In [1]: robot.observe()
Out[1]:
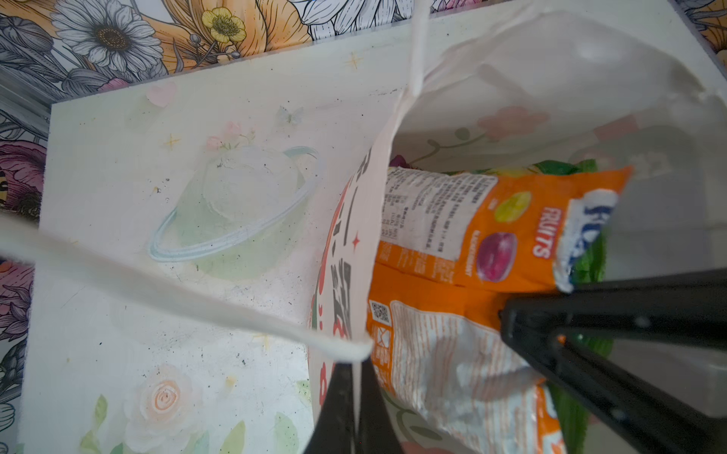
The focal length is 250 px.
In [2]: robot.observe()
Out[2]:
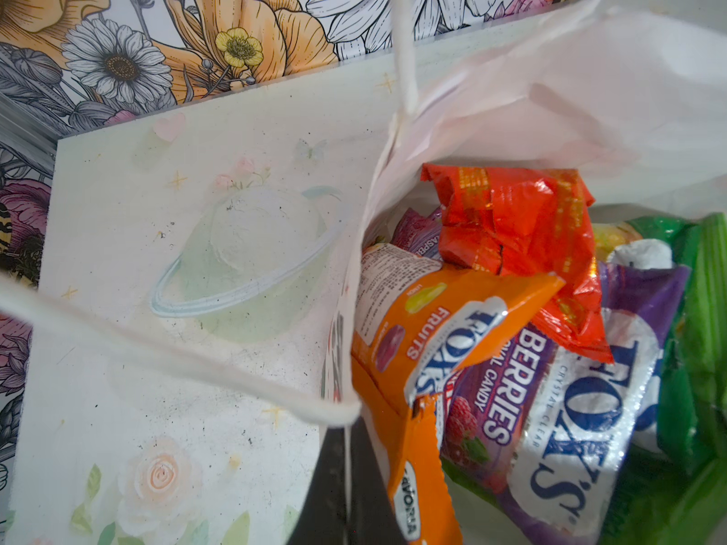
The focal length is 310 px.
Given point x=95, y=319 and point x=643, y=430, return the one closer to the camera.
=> Point x=643, y=430.
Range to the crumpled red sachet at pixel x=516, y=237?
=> 5.6 inches.
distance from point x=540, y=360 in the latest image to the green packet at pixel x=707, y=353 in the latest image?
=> 3.0 inches.
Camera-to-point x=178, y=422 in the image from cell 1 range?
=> 12.2 inches.
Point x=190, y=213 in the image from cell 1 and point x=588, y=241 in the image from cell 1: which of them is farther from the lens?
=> Point x=190, y=213 in the image from cell 1.
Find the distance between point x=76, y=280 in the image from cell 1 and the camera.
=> 14.1 inches.
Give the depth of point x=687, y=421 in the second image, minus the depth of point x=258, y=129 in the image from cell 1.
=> -11.0 inches.
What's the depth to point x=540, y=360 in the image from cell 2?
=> 5.7 inches.
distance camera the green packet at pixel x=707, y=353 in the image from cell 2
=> 5.8 inches.
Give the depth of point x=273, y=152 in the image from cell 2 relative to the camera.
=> 16.6 inches.
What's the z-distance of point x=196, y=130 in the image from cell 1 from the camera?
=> 16.5 inches.
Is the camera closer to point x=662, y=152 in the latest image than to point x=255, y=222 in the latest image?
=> Yes.
